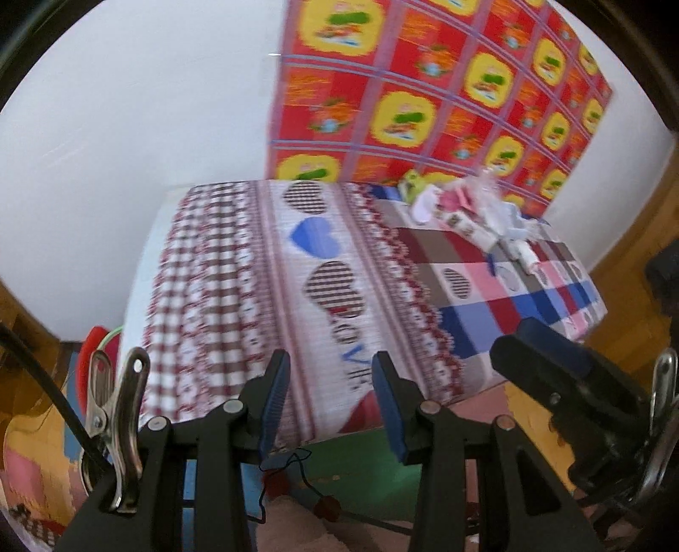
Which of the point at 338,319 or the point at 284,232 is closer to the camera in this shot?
the point at 338,319

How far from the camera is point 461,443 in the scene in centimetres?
5.7

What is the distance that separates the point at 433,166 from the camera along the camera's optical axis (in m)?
0.465

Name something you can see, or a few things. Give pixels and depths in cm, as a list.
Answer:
- bed (323, 272): 33.1 cm

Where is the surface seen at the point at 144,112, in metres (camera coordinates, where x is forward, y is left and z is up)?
(0.252, 0.284, 0.273)

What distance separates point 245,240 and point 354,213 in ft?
0.606

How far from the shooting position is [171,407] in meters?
0.200

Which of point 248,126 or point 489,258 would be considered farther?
point 489,258

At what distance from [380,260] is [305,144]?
0.228 m

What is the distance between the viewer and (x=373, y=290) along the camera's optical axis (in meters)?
0.329

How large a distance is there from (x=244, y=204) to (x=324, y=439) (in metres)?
0.343

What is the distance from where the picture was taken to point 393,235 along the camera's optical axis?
0.402m

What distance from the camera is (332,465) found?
0.815m

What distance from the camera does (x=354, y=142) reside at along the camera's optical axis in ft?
1.302

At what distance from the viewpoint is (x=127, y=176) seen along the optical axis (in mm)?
329

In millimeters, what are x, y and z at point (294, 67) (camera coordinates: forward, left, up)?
(263, 48, 311)

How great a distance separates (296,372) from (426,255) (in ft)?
0.891
